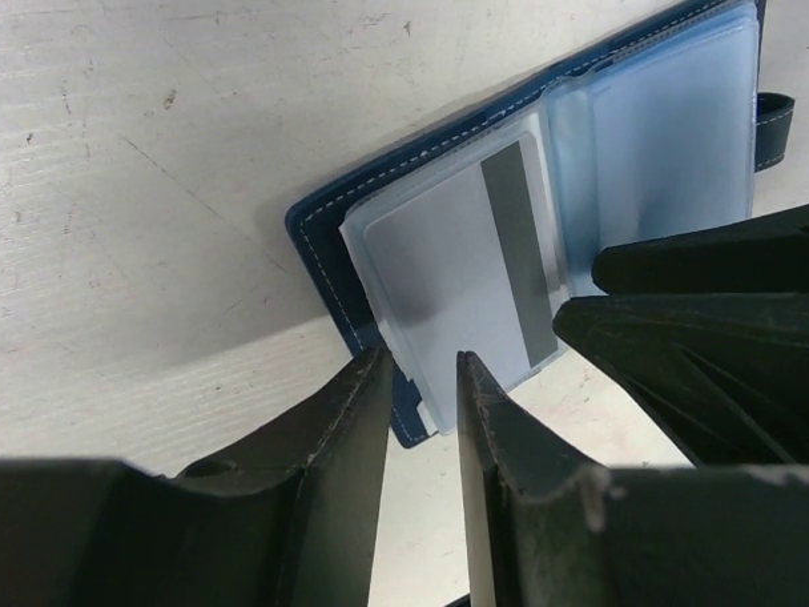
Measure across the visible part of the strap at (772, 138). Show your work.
Actual size ≈ 2.4 cm
Edges: (771, 165), (776, 93)
Size in the image = sqrt((776 - 771)^2 + (165 - 93)^2) = 72 px
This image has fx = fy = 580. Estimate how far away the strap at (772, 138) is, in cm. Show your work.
Distance = focal length * actual size / size in the image = 580 * 2.4 / 72 = 19.3 cm
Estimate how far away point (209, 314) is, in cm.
14.7
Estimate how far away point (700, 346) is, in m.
0.144
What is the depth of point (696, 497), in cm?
3.1
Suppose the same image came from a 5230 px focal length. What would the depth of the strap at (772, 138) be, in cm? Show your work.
Distance = focal length * actual size / size in the image = 5230 * 2.4 / 72 = 174.3 cm
